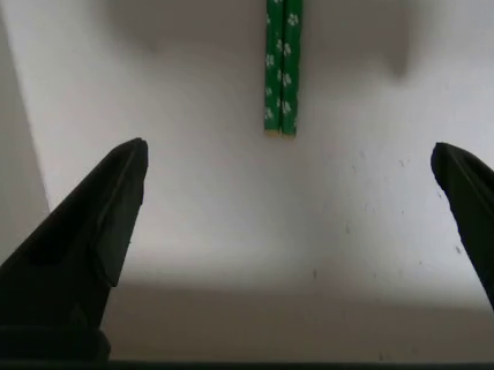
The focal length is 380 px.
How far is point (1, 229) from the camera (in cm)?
16.8
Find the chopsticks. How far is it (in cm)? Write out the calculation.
Location: (284, 40)
Endpoints: (266, 44), (300, 46)
Size in the image = √((300 - 266)² + (46 - 44)²) = 34 px
Real size ≈ 1.3 cm
Distance = focal length × real size / size in the image = 380 × 1.3 / 34 = 14.5 cm
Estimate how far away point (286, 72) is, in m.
0.153
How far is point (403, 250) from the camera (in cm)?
19.2
